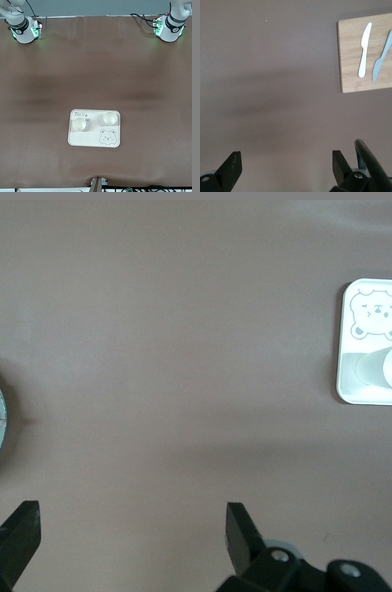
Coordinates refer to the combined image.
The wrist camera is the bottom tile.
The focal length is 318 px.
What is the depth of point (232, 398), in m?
0.573
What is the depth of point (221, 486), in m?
0.582
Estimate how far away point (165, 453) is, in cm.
57.8
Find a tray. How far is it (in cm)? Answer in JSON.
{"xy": [344, 347], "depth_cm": 56.7}
